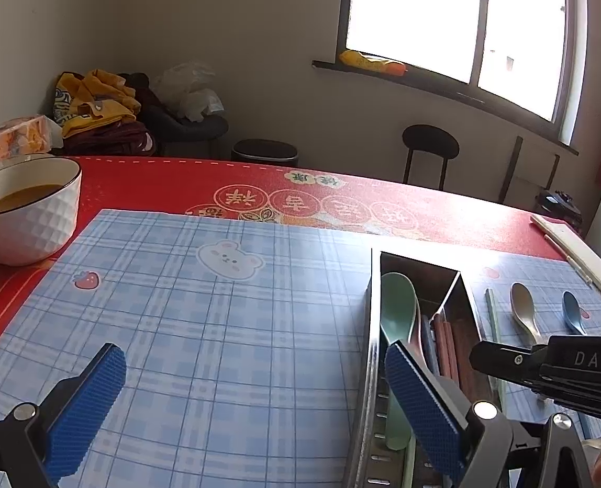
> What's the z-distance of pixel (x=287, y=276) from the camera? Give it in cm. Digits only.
29.8
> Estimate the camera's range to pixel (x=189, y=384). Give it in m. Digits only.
0.184
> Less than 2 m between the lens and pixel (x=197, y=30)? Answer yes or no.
yes
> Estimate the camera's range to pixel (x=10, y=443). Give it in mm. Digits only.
39
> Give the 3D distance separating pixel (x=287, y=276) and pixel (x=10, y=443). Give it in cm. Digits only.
26.5
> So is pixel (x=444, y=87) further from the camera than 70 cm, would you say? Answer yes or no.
yes
